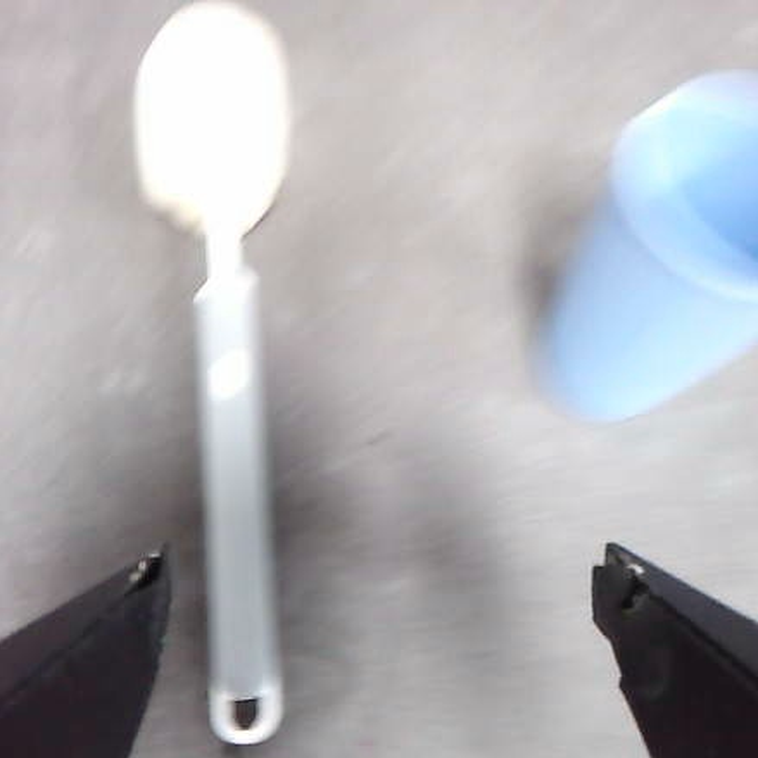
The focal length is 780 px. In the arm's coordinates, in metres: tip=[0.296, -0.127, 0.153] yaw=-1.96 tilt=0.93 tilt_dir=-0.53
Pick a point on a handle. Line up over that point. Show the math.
Handle: pixel (244, 691)
Going straight down, the gripper lands at: (303, 727)
Offset right in the image ≈ -0.020 m
Offset up in the image ≈ 0.009 m
Image right, in the arm's axes = (cos(yaw), sin(yaw)) = (cos(-1.96), sin(-1.96)) = (-0.379, -0.925)
Image up, in the arm's axes = (-sin(yaw), cos(yaw)) = (0.925, -0.379)
Move = offset right × image right + offset up × image up = -0.020 × (-0.379, -0.925) + 0.009 × (0.925, -0.379) = (0.016, 0.015) m
Goal = tip + move = (0.296, -0.127) + (0.016, 0.015) = (0.312, -0.112) m
Distance to move = √(0.016² + 0.015²) = 0.022 m
Lined up already (within 0.02 m)? 0.022 ≥ 0.02, so no
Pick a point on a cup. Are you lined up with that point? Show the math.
Cup: pixel (750, 202)
Going straight down, the gripper lands at: (303, 727)
Offset right in the image ≈ 0.140 m
Offset up in the image ≈ 0.164 m
Image right, in the arm's axes = (cos(yaw), sin(yaw)) = (cos(-1.96), sin(-1.96)) = (-0.379, -0.925)
Image up, in the arm's axes = (-sin(yaw), cos(yaw)) = (0.925, -0.379)
Move = offset right × image right + offset up × image up = 0.140 × (-0.379, -0.925) + 0.164 × (0.925, -0.379) = (0.099, -0.192) m
Goal = tip + move = (0.296, -0.127) + (0.099, -0.192) = (0.395, -0.319) m
Distance to move = √(0.099² + (-0.192)²) = 0.216 m
Lined up (within 0.02 m)? 0.216 ≥ 0.02, so no
